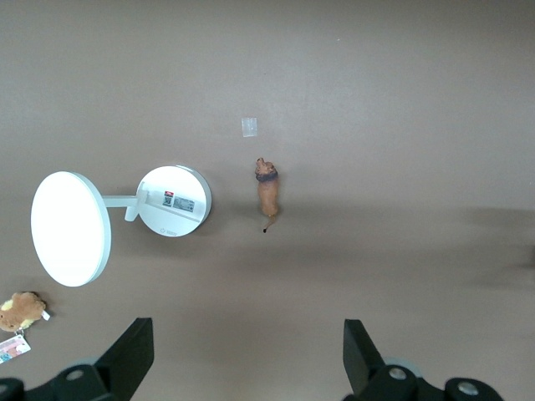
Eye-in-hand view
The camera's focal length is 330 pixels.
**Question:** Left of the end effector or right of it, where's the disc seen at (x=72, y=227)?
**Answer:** Left

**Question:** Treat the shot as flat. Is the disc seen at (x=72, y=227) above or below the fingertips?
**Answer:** Above

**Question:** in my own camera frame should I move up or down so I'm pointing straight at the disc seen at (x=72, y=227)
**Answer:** Up

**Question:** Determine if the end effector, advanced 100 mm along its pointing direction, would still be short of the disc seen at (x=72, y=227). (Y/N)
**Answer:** Y

